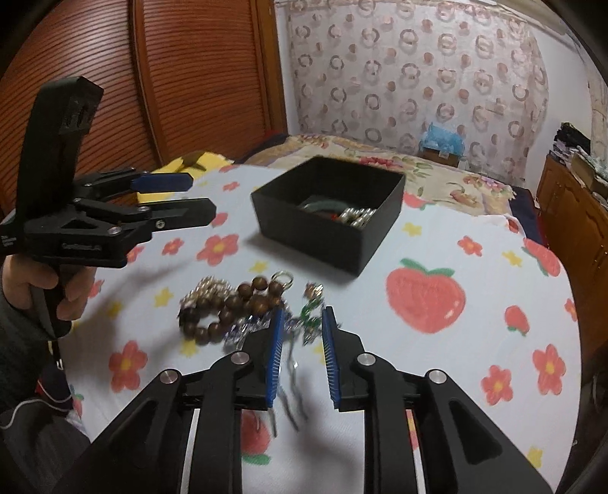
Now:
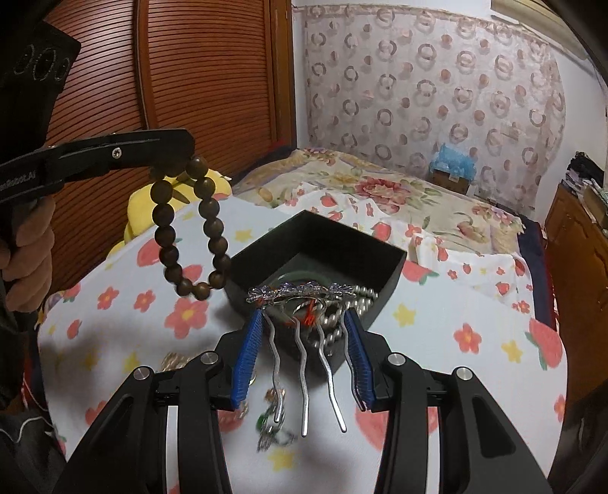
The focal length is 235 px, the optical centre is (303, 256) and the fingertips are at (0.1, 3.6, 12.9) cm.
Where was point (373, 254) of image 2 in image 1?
[379, 183]
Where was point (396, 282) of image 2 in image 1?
[400, 205]
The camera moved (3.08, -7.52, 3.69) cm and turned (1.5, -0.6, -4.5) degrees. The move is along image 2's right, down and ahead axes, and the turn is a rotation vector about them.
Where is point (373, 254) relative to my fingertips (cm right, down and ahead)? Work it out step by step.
Match in image 1: (379, 183)
Lens distortion: too large to triangulate
Depth ≈ 22.9 cm
Right of the camera ≈ 7.1 cm
Down from the camera ≈ -0.2 cm
From the fingertips = (right, down, depth) − fingertips = (7.1, -0.2, 22.9) − (0.1, 3.6, 12.9) = (7.0, -3.8, 10.0) cm
Between the fingers? no
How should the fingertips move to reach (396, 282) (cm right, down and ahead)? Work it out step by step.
Match in image 1: (400, 205)
Lens distortion: too large to triangulate
Depth ≈ 22.6 cm
Right of the camera ≈ 9.5 cm
Down from the camera ≈ 2.7 cm
From the fingertips = (right, down, depth) − fingertips = (9.5, 2.7, 22.6) − (0.1, 3.6, 12.9) = (9.4, -0.9, 9.7) cm
Between the fingers? no
